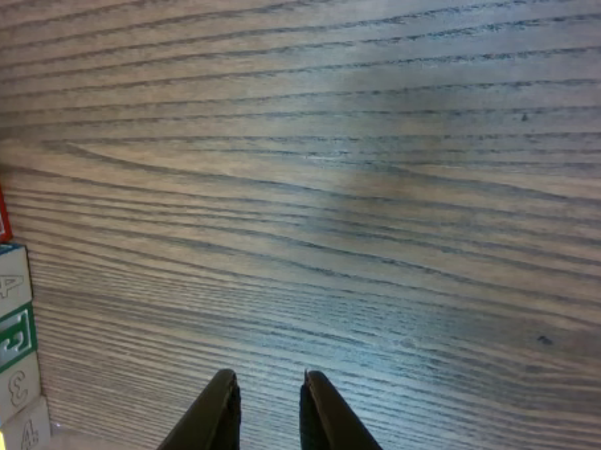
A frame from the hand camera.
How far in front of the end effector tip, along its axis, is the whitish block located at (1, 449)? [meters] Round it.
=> Around 0.08m forward.
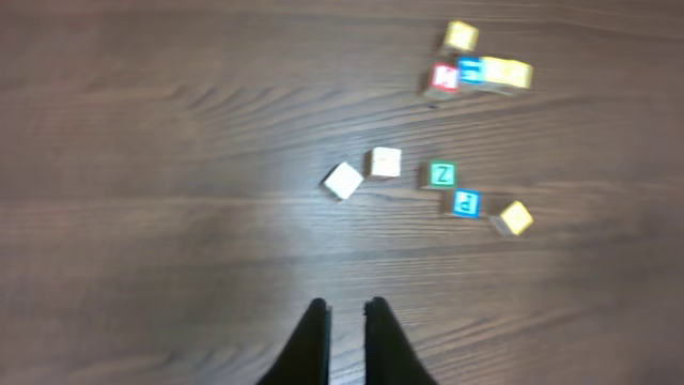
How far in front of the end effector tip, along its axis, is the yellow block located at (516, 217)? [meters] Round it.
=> Around 0.28m forward.
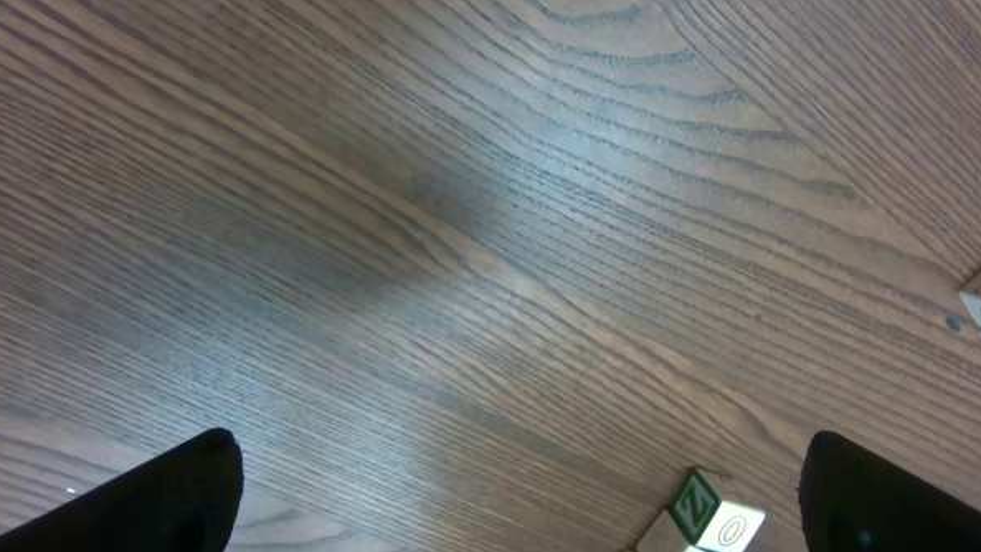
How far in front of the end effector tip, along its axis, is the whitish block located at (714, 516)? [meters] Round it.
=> Around 0.12m forward.
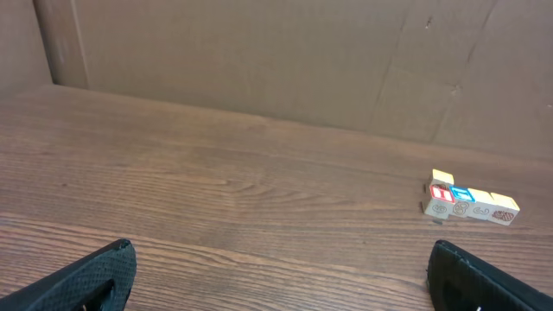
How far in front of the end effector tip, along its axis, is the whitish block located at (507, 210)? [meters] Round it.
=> Around 0.24m forward.
